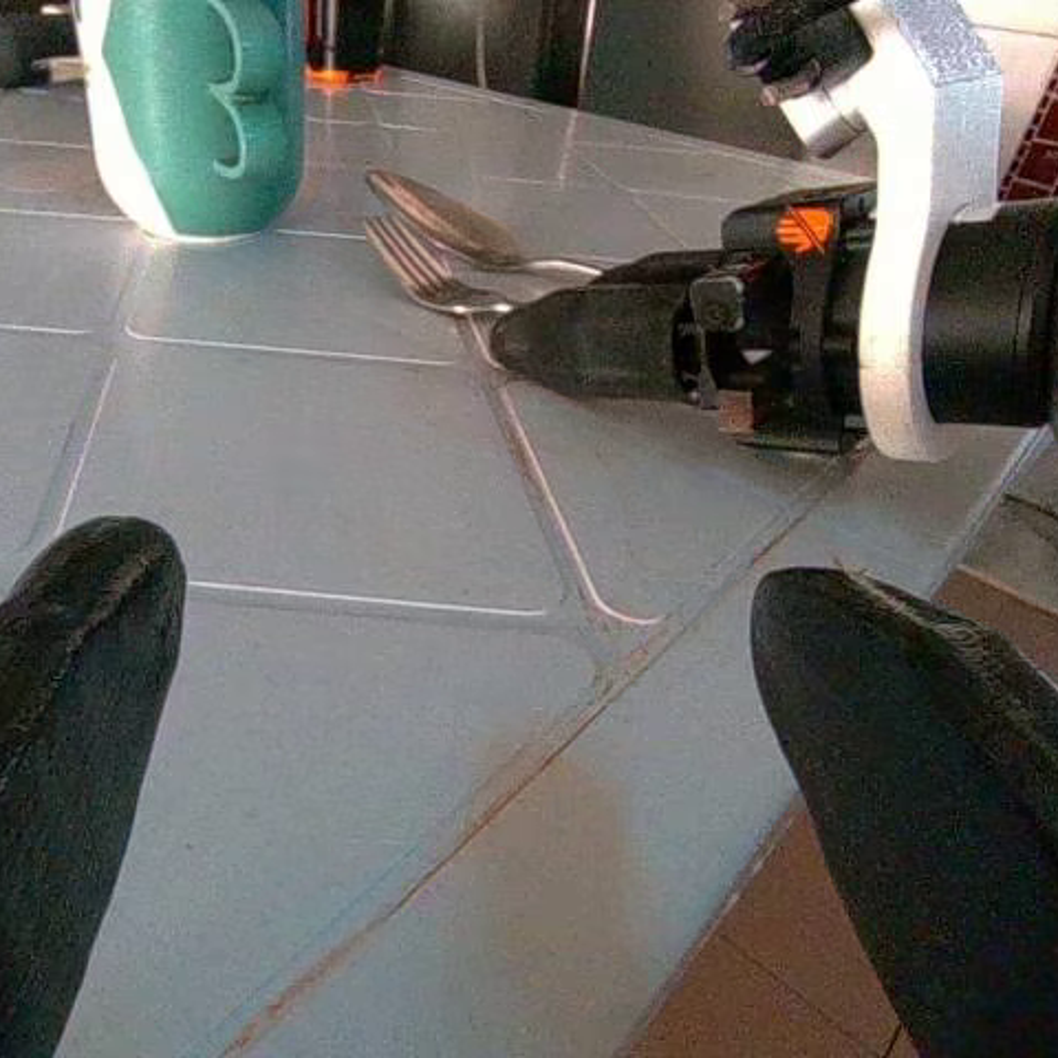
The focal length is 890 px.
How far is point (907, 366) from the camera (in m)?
0.18
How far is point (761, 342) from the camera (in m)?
0.19
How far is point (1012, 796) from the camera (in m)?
0.06
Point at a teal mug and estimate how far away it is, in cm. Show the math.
Location: (192, 78)
Edge pixels: (91, 121), (303, 121)
Apparent size = 303 - 91 = 212 px
Physical size ~ 7.4 cm
Distance = focal length * physical size / apparent size = 890 * 7.4 / 212 = 31.1 cm
